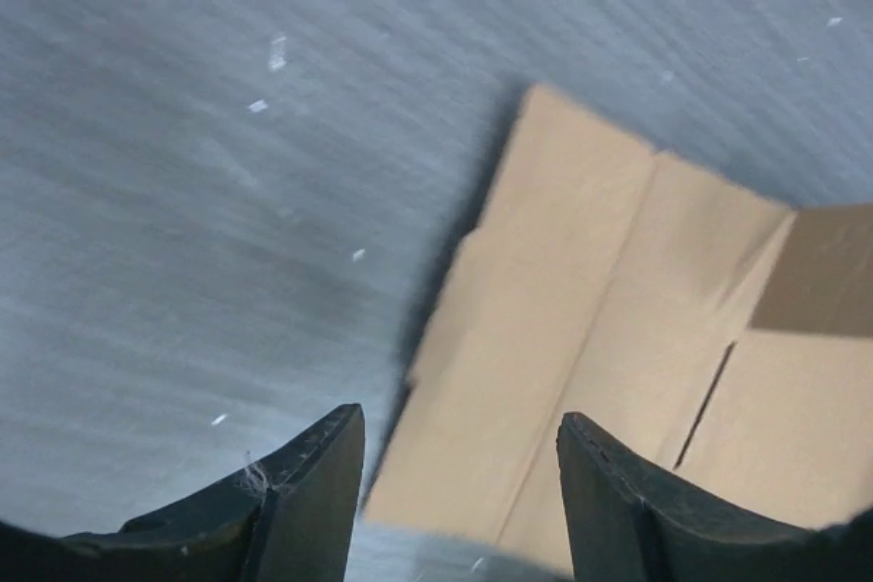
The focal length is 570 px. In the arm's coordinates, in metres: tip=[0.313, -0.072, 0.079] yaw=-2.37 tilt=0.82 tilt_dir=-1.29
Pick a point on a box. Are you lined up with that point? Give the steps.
Box: pixel (739, 333)
Spot straight below the gripper: (374, 364)
Offset right in the picture ≈ 0.146 m
Offset up in the picture ≈ 0.008 m
Picture right, in the arm's axes = (cos(yaw), sin(yaw)) = (cos(-2.37), sin(-2.37)) = (-0.717, -0.697)
Picture up, in the arm's axes = (-sin(yaw), cos(yaw)) = (0.697, -0.717)
Move = offset right × picture right + offset up × picture up = 0.146 × (-0.717, -0.697) + 0.008 × (0.697, -0.717) = (-0.099, -0.107) m
Target = tip + move = (0.313, -0.072) + (-0.099, -0.107) = (0.214, -0.179) m
Length of the move = √((-0.099)² + (-0.107)²) = 0.146 m
Lined up (within 0.02 m)? 0.146 ≥ 0.02, so no
